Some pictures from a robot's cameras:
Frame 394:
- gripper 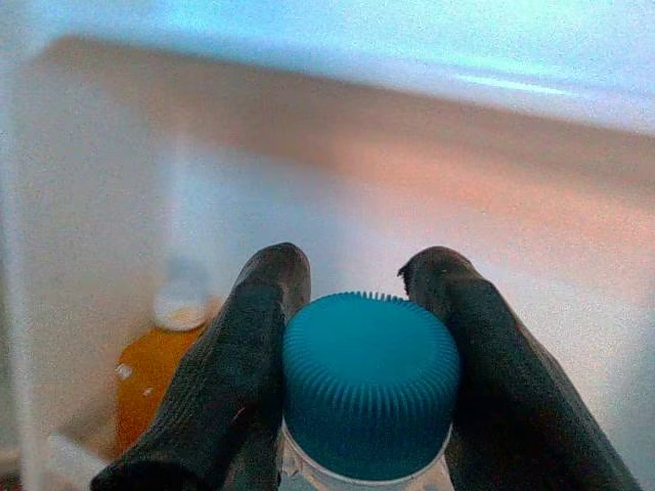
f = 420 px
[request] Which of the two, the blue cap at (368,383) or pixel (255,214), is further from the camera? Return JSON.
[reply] {"answer": "pixel (255,214)"}
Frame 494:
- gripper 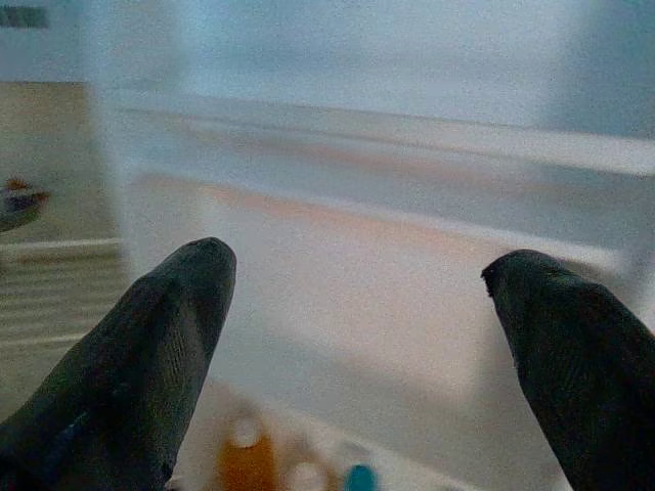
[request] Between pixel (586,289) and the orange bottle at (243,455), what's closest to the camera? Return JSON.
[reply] {"answer": "pixel (586,289)"}
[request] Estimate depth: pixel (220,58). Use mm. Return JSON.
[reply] {"answer_mm": 300}
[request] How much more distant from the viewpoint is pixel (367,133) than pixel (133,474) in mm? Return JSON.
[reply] {"answer_mm": 163}
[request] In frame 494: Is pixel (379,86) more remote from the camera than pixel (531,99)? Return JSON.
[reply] {"answer": true}
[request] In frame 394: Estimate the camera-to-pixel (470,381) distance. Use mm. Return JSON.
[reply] {"answer_mm": 63}
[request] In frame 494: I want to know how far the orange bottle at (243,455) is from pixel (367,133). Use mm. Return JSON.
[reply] {"answer_mm": 420}
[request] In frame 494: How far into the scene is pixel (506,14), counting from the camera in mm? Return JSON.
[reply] {"answer_mm": 212}
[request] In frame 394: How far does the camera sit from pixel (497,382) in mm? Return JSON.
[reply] {"answer_mm": 58}
